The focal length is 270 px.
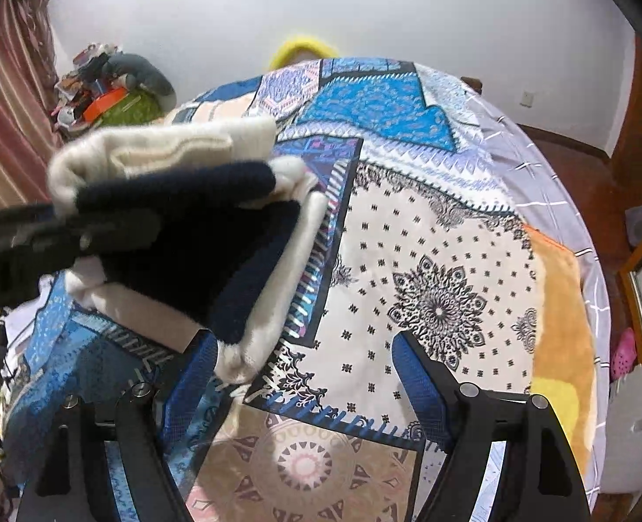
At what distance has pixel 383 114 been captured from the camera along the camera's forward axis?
41.6cm

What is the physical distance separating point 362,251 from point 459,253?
106mm

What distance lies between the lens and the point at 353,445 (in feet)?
0.433

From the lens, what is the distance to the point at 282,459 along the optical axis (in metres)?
0.116

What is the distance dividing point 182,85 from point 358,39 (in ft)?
3.542

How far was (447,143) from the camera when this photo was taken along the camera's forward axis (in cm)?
35.9

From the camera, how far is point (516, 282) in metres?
0.234

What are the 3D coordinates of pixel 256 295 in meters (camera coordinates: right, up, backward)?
(-0.041, -0.022, -0.170)

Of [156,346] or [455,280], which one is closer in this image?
[156,346]

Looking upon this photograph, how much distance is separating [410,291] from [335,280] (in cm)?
7.1

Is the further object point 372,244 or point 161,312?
point 372,244

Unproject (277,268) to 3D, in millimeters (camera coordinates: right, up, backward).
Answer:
(-30, -5, -186)

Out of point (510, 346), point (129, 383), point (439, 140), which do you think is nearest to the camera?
point (129, 383)

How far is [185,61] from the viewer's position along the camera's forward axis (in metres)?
1.131

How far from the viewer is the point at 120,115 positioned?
1.068 metres

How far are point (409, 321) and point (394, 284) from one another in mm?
37

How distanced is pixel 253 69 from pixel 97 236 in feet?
5.145

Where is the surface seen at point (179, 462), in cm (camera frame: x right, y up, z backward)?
(-7.4, -10.9, -10.1)

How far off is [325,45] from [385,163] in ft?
4.100

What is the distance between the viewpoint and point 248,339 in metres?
0.157

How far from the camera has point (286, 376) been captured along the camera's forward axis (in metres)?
0.155

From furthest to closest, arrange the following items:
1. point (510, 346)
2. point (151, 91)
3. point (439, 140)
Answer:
point (151, 91) → point (439, 140) → point (510, 346)
